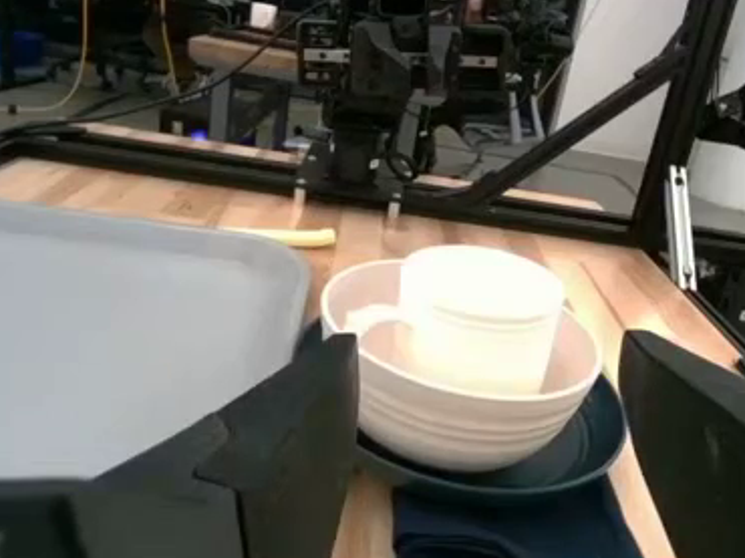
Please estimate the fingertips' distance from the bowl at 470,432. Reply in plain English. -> The bowl at 470,432 is 18.4 centimeters away.
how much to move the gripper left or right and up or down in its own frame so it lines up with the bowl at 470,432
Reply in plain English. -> In gripper coordinates, pointing the fingers straight at the bowl at 470,432 calls for a shift of 0.4 centimeters right and 11.5 centimeters down.
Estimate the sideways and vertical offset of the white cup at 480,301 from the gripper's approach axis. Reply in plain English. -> The gripper should go 1.0 centimeters right and 7.6 centimeters down.
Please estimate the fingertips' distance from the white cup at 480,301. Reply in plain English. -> The white cup at 480,301 is 20.8 centimeters away.
